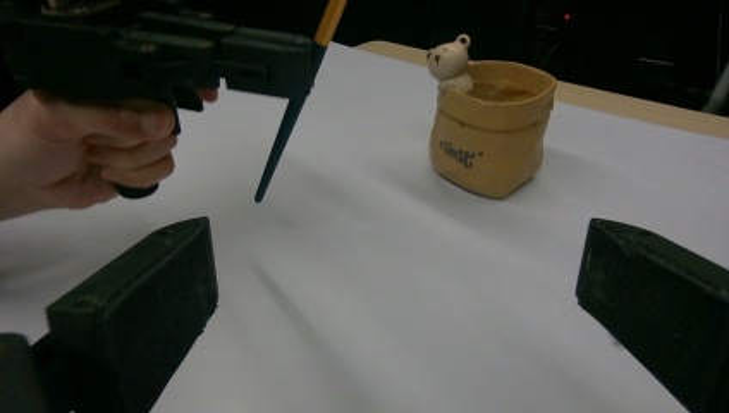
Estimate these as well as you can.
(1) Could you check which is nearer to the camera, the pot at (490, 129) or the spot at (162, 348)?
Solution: The spot at (162, 348).
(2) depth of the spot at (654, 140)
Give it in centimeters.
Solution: 31.1 centimeters.
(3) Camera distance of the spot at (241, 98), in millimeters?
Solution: 486 millimeters.
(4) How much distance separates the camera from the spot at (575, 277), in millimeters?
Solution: 215 millimeters.
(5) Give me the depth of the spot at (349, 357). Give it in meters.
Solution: 0.193 meters.
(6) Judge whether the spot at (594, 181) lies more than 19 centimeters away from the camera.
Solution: Yes.
